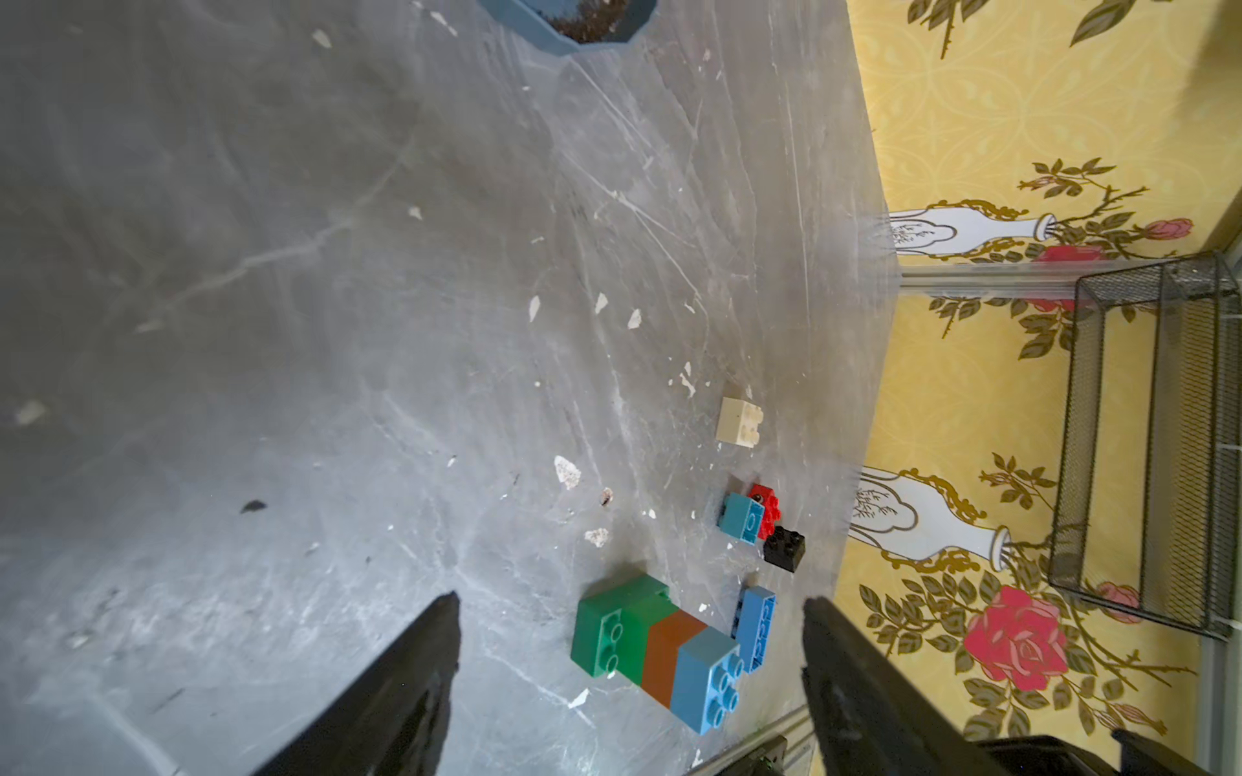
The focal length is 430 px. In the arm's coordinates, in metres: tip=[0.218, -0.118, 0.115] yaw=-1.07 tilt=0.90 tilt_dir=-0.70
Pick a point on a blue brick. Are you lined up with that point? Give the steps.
Blue brick: pixel (709, 664)
Spot straight below the gripper: (408, 485)
Gap right in the image ≈ 0.102 m
Gap up in the image ≈ -0.100 m
Image right, in the arm's axes = (cos(yaw), sin(yaw)) = (cos(-1.07), sin(-1.07)) = (0.480, -0.877)
Image up, in the arm's axes = (-sin(yaw), cos(yaw)) = (0.877, 0.480)
Move = gap right × image right + gap up × image up = 0.102 × (0.480, -0.877) + (-0.100) × (0.877, 0.480) = (-0.039, -0.137) m
New position = tip + move = (0.218, -0.118) + (-0.039, -0.137) = (0.179, -0.255) m
Distance to move = √((-0.039)² + (-0.137)²) = 0.142 m
Lined up (within 0.02 m)? 0.142 ≥ 0.02, so no
